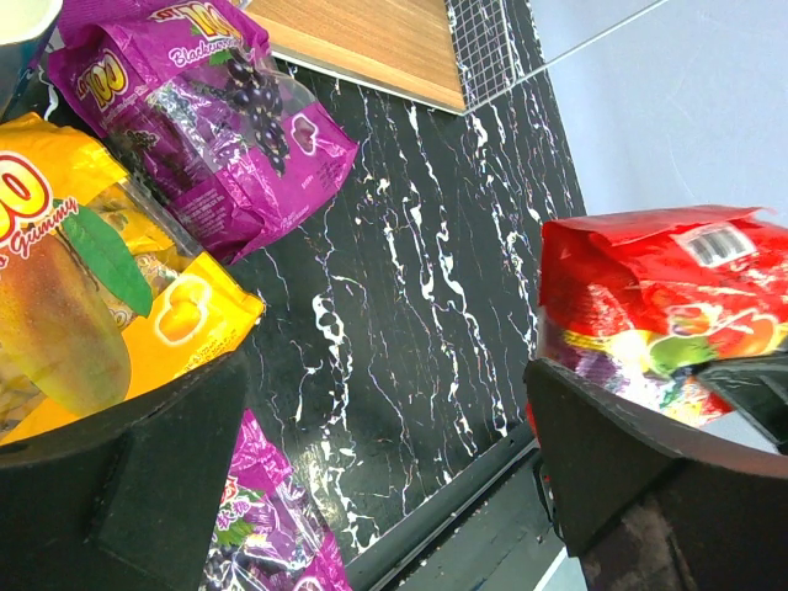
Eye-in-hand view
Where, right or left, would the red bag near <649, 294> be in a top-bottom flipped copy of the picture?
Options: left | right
right
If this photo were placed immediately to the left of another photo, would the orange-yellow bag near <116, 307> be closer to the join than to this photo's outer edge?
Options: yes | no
no
